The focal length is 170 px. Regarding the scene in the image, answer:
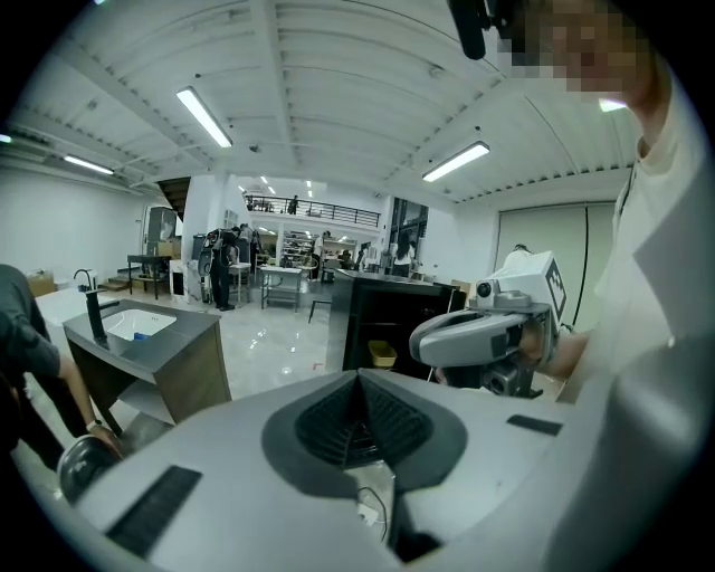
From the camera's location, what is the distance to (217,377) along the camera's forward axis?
0.695 m

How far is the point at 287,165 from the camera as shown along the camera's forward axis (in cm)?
264.1

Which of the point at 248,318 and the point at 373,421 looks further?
the point at 248,318

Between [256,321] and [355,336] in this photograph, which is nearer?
[355,336]

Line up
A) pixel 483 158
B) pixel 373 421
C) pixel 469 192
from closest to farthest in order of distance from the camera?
1. pixel 373 421
2. pixel 483 158
3. pixel 469 192

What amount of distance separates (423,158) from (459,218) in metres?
1.967

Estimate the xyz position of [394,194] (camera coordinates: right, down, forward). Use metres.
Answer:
(0.808, -1.966, 3.294)

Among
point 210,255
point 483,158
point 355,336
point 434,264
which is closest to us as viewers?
point 355,336

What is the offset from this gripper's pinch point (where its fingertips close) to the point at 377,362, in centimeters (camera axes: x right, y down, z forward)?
(7.9, 27.5, 58.3)

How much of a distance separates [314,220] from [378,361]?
14.668 feet

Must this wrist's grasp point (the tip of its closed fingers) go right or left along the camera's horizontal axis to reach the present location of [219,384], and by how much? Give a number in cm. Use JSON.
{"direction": "left", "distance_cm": 78.1}

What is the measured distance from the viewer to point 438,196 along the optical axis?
343.7cm

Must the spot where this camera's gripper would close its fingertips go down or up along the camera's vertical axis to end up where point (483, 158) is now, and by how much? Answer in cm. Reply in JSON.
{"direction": "up", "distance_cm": 195.5}

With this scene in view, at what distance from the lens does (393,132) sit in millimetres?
1737

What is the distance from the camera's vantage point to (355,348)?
52.3 centimetres

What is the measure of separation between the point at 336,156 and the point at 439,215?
3.042 metres

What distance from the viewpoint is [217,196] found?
251.8cm

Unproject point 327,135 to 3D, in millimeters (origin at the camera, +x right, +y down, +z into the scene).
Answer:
(-414, -2160, 1912)

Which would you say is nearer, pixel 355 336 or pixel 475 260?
pixel 355 336

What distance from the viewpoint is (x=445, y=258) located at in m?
3.942

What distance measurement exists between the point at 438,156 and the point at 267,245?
445.9 centimetres

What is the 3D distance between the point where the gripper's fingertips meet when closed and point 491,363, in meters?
0.105

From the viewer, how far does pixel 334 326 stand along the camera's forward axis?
0.717 meters

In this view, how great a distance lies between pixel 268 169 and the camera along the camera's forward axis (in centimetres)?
265.8

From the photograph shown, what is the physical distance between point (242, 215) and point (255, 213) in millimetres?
388

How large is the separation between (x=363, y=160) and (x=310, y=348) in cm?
309.9

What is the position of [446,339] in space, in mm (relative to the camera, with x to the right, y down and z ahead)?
(66, 39, 113)
